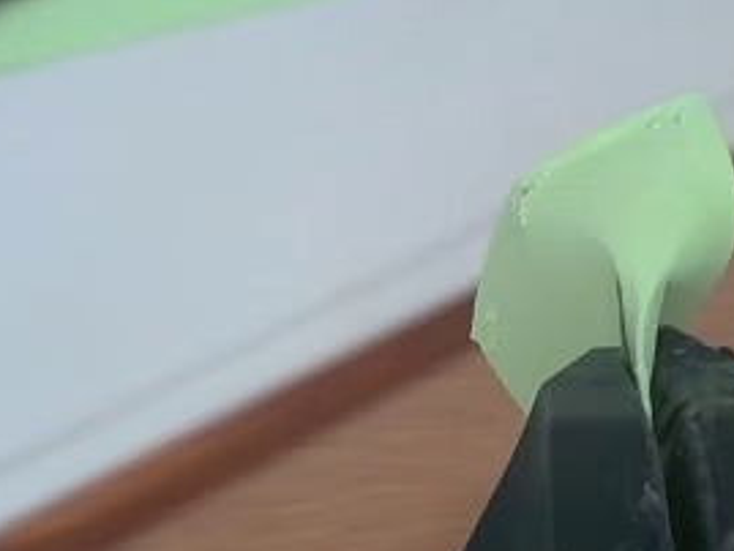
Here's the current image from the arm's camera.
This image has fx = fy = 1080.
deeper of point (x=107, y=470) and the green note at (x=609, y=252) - point (x=107, y=470)
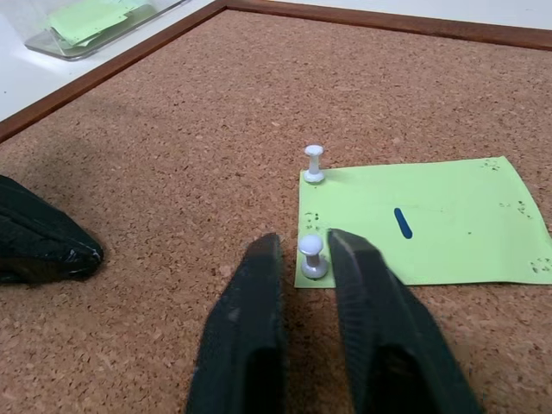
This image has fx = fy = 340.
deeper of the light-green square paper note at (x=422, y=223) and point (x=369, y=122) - point (x=369, y=122)
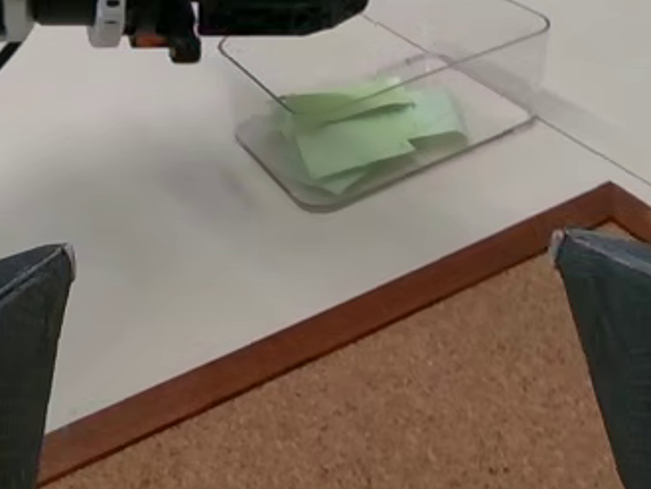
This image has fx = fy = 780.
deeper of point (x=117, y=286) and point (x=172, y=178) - point (x=172, y=178)
